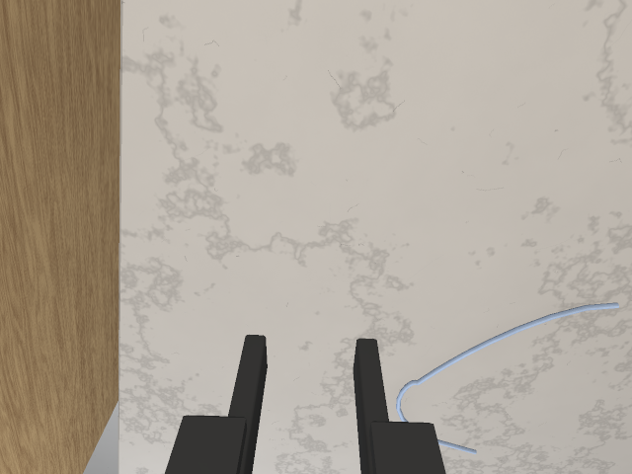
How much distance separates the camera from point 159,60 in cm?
22.4

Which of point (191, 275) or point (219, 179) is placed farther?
point (191, 275)

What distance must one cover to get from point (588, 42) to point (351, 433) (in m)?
0.386

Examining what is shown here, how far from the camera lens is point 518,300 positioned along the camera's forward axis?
31.7 centimetres

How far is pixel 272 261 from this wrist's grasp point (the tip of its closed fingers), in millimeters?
154

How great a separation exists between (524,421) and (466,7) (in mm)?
387

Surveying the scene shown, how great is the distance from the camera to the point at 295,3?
0.209 meters

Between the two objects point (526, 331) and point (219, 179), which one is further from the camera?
point (526, 331)

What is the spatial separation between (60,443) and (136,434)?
39.8 centimetres

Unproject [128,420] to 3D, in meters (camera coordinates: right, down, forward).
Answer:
(-0.192, 0.188, 0.407)

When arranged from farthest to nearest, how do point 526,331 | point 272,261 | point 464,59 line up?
point 526,331 → point 272,261 → point 464,59

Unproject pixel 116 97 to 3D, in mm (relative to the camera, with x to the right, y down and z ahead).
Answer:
(-297, -208, 590)

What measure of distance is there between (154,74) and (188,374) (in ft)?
0.863

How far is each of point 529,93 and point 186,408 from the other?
39.5 centimetres

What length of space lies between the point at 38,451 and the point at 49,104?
0.522 metres

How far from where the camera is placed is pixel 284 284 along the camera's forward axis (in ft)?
1.017

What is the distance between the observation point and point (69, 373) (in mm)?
657

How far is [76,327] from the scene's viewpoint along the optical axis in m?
0.641

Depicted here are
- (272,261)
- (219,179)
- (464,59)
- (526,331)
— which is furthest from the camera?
(526,331)

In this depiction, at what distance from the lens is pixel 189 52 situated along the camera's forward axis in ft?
0.727

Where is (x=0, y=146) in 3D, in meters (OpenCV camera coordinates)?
(-0.296, -0.085, 0.372)

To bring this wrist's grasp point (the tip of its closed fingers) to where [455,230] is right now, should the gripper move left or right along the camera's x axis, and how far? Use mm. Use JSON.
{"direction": "right", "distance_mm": 101}

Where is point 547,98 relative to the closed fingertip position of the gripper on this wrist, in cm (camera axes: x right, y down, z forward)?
(13.8, -12.4, 8.4)

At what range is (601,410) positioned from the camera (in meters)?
0.391

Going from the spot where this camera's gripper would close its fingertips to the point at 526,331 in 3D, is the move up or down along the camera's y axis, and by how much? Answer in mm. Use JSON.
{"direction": "down", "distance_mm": 37}

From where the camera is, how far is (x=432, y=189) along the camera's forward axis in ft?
0.870
